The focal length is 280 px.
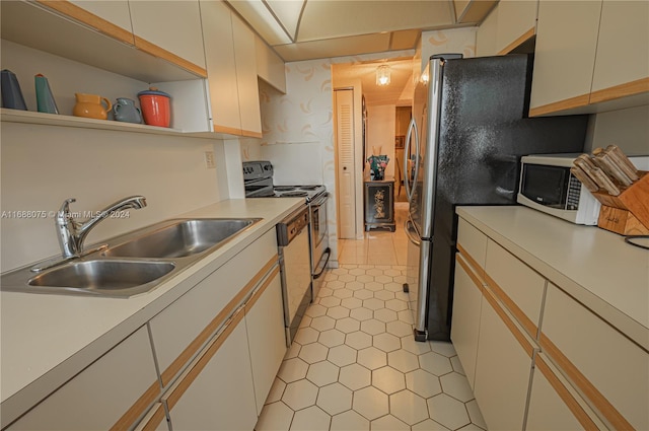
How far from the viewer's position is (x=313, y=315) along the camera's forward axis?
84.5 inches

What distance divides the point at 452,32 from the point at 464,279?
204 centimetres

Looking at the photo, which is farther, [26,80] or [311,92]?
[311,92]

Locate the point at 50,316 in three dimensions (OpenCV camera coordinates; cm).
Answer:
(-60, 22, 61)

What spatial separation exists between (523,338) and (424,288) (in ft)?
2.79

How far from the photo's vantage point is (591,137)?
1.44m

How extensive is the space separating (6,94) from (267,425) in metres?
1.55

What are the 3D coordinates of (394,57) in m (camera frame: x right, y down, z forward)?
(0.68, -1.52, 2.70)

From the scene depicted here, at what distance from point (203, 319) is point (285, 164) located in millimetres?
2365

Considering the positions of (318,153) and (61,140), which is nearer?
(61,140)

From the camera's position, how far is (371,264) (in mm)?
3078

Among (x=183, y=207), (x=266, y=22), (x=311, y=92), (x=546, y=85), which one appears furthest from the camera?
(x=311, y=92)

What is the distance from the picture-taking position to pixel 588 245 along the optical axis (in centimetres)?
89

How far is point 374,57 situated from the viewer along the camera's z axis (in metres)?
2.72

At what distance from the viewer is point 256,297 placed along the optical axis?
4.03 ft

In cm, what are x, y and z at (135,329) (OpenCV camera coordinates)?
(-41, 25, 61)

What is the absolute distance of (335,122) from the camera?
3469 millimetres

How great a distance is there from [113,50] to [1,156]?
1.64 feet

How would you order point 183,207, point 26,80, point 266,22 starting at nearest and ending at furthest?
point 26,80, point 183,207, point 266,22

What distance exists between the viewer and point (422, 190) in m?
1.66

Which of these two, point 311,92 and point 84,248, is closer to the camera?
point 84,248

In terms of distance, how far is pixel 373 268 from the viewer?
2.97 m

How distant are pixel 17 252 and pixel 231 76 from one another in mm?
1306
